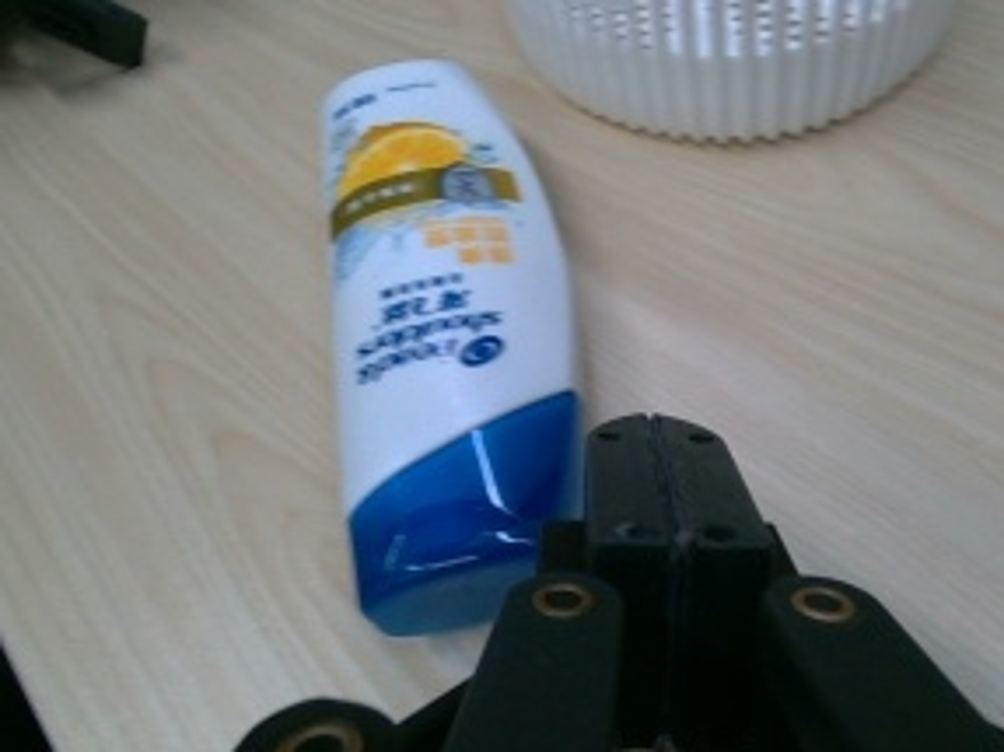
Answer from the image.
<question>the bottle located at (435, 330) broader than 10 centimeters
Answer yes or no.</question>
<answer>No.</answer>
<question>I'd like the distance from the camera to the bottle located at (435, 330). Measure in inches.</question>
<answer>7 inches.</answer>
